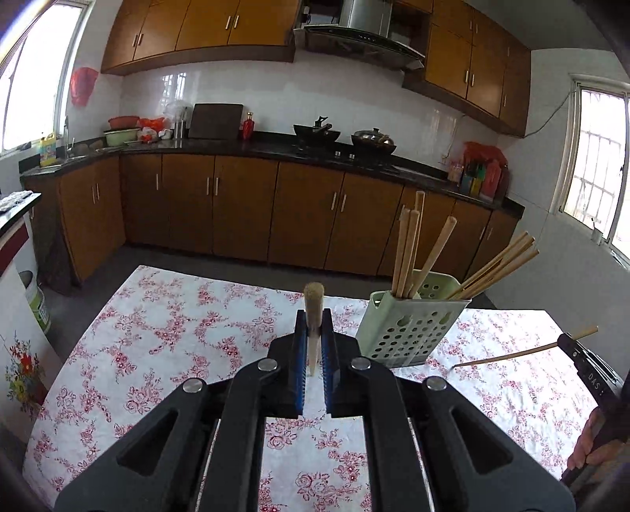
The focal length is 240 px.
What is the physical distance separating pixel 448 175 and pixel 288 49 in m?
1.66

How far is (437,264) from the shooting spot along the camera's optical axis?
1.67 metres

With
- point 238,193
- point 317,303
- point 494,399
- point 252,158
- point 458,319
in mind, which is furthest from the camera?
point 238,193

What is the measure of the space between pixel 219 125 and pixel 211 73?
0.49 m

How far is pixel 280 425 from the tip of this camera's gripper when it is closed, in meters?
0.20

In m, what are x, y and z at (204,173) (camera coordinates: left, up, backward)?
(0.650, 0.487, -1.281)

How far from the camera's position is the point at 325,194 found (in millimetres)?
1392

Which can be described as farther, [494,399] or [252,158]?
[252,158]

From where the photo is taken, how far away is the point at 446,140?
1.74m

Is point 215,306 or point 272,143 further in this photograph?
point 272,143

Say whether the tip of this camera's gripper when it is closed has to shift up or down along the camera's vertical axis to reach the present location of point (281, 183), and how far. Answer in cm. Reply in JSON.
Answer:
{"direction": "up", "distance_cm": 45.2}

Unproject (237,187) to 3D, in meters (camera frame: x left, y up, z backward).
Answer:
(0.452, 0.404, -1.341)

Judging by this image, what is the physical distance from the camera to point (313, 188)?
1.37 m

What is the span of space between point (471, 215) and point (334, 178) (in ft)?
3.39

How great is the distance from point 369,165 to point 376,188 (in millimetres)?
176

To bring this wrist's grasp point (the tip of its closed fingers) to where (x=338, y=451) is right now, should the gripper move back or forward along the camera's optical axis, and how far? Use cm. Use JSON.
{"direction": "forward", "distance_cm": 8.0}

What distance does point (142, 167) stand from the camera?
1214 mm

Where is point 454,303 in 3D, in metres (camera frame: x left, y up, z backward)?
(-0.181, -0.061, -0.271)

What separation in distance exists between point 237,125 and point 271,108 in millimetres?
288

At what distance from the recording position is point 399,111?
1.63m

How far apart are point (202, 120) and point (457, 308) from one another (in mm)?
1991

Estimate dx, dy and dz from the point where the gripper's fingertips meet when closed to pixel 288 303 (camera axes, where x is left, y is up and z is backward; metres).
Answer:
(0.046, -0.049, -0.292)

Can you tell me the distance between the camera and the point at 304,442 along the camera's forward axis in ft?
0.71

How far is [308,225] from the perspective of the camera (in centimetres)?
148.3

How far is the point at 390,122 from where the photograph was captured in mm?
1680

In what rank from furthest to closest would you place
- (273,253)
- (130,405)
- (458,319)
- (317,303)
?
(273,253), (458,319), (130,405), (317,303)

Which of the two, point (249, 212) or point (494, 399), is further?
point (249, 212)
